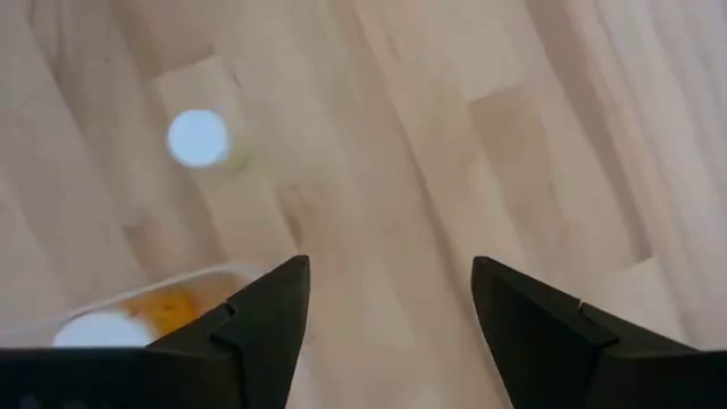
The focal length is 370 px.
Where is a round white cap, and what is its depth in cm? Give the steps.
Pixel: (107, 328)
Opposite edges: (60, 330), (146, 328)
Size in the image = √((146 − 60)² + (330 − 328)²) = 86 px
Actual size ≈ 3.5 cm
Distance = focal length × actual size ÷ size in the image = 370 × 3.5 ÷ 86 = 15.1 cm
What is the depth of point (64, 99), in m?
0.215
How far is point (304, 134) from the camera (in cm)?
23.4
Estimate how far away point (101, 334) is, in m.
0.155
